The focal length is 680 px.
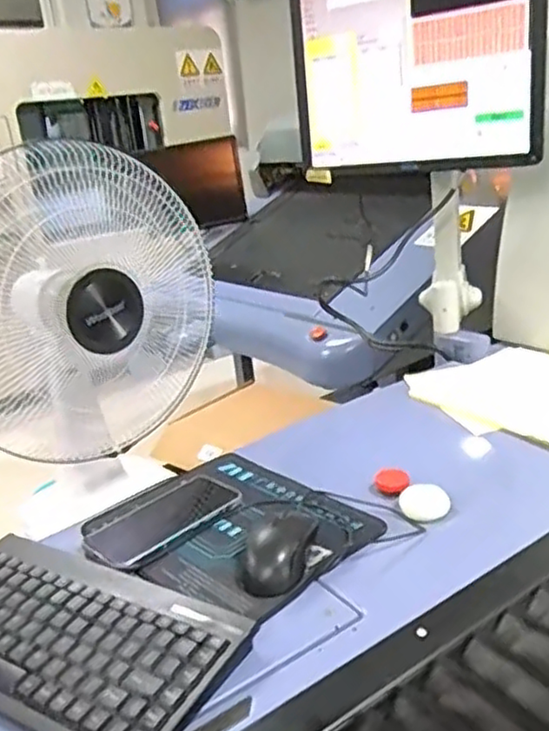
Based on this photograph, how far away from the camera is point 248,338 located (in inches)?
86.54

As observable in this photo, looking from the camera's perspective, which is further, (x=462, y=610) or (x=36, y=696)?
(x=462, y=610)

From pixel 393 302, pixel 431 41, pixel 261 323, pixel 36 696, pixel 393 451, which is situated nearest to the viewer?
pixel 36 696

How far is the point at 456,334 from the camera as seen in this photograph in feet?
3.575

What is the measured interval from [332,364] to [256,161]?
1.217 metres

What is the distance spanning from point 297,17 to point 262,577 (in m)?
0.862

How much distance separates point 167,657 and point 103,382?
0.707 metres

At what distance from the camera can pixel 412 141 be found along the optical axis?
1.009 metres

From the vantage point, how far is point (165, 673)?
1.572ft

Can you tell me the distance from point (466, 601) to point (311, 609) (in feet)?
0.423

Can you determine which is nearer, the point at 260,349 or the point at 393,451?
the point at 393,451

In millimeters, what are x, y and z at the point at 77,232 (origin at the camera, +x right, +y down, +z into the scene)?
(-320, -217, 1114)

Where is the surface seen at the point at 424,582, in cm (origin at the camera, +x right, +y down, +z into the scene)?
(13.0, 18.8, 58.5)

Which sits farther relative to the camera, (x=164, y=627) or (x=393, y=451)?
(x=393, y=451)

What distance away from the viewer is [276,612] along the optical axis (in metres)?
0.565

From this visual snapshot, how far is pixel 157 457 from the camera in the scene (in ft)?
4.603

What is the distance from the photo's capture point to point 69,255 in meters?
1.139

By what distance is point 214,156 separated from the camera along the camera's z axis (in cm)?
234.1

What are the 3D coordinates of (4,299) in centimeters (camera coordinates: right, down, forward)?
(-44.4, -10.9, 112.4)

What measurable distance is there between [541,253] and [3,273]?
2.746 ft

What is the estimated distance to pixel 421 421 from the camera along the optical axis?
883 millimetres

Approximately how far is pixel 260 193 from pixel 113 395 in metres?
1.686

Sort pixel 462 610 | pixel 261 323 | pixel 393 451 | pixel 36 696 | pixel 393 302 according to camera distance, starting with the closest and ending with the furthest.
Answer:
pixel 36 696 → pixel 462 610 → pixel 393 451 → pixel 393 302 → pixel 261 323
